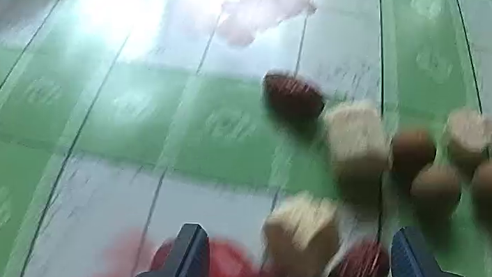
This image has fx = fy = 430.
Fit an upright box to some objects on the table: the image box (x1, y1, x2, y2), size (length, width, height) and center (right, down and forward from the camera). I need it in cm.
1. brown round nut: [410, 164, 462, 218]; [2.2, 1.8, 2.0]; [8.0, 2.4, 17.4] cm
2. beige nougat chunk: [323, 101, 390, 180]; [3.1, 2.3, 2.5]; [4.6, 0.4, 18.3] cm

